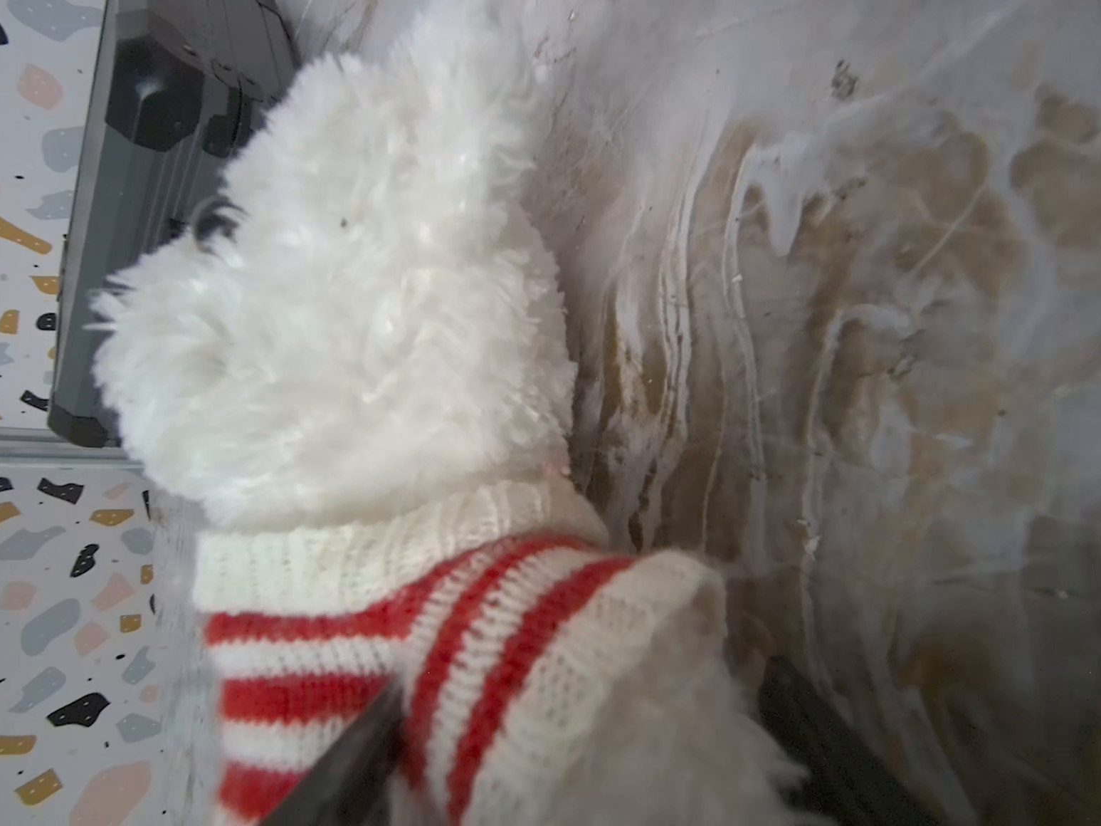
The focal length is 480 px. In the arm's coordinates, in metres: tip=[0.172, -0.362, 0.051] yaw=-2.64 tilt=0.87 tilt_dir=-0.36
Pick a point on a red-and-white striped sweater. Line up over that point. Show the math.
Red-and-white striped sweater: at (375, 639)
Where the gripper would land: (588, 699)
Gap right in the image ≈ -0.025 m
Gap up in the image ≈ 0.013 m
Image right, in the arm's axes = (cos(yaw), sin(yaw)) = (cos(-2.64), sin(-2.64)) = (-0.877, -0.481)
Image up, in the arm's axes = (-sin(yaw), cos(yaw)) = (0.481, -0.877)
Move = gap right · image right + gap up · image up = -0.025 · (-0.877, -0.481) + 0.013 · (0.481, -0.877) = (0.028, 0.001) m
Target = tip + move = (0.172, -0.362) + (0.028, 0.001) = (0.200, -0.361) m
Distance to move = √(0.028² + 0.001²) = 0.028 m
Lined up to begin with (within 0.02 m)? 0.028 ≥ 0.02, so no
